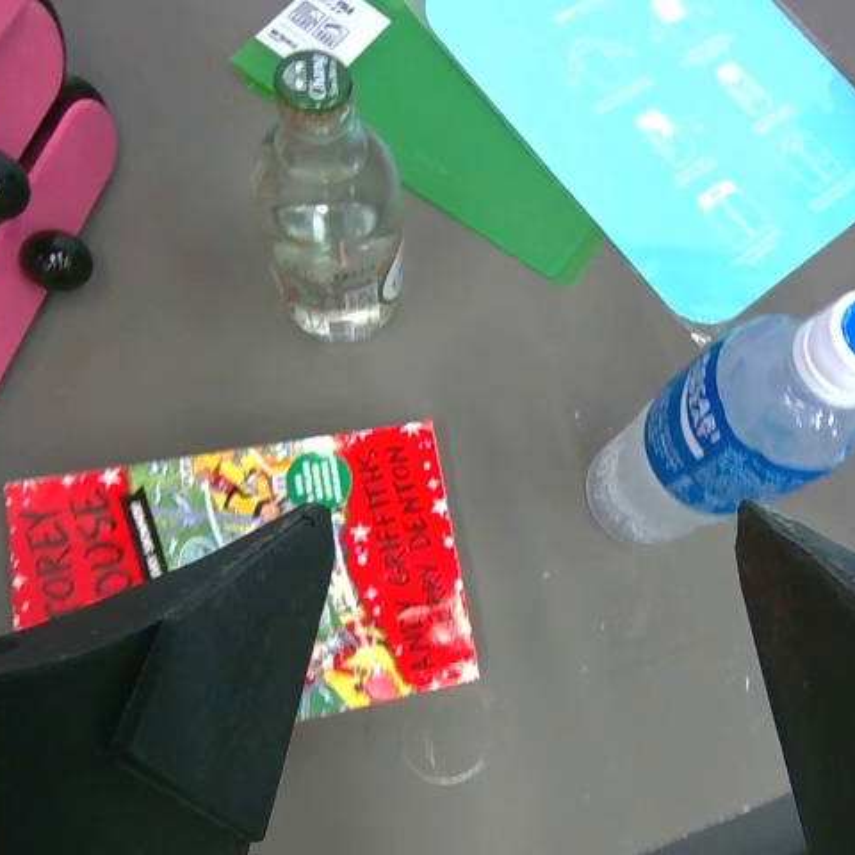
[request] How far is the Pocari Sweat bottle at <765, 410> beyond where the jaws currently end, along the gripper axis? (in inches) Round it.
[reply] 3
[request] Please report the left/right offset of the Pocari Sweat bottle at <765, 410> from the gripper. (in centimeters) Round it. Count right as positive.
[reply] 8
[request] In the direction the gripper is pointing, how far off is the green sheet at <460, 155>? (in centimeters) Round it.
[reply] 33
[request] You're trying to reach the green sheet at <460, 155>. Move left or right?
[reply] left
